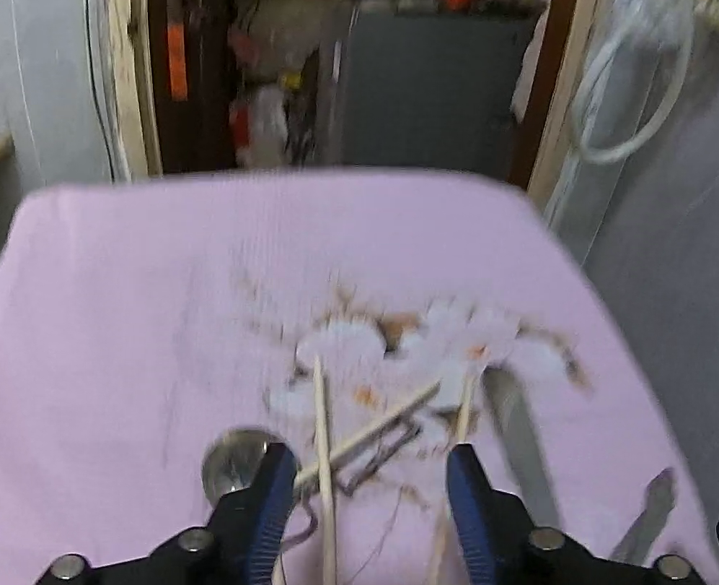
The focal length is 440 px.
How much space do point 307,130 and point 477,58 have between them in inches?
30.81

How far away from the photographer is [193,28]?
1.12m

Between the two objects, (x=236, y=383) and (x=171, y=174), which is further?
(x=171, y=174)

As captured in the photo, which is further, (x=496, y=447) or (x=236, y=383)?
(x=236, y=383)

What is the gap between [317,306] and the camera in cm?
27.8

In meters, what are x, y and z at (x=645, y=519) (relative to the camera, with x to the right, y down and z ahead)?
(0.144, 0.110, 0.167)

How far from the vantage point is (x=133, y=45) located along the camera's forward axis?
0.53 meters

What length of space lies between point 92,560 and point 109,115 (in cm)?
64.8

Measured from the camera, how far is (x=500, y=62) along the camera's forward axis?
3.043ft

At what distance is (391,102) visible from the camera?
38.11 inches

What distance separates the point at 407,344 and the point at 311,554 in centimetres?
13.5

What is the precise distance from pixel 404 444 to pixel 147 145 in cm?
65.2

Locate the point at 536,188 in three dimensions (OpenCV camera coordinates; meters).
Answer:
(0.327, -0.200, 0.767)

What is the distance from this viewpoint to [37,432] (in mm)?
185

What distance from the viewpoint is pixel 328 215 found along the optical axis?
0.35m

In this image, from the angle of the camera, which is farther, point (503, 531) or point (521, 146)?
point (521, 146)

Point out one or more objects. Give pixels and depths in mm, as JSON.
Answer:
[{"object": "pink tablecloth", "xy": [88, 301], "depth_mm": 261}]

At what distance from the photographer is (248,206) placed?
1.157 ft
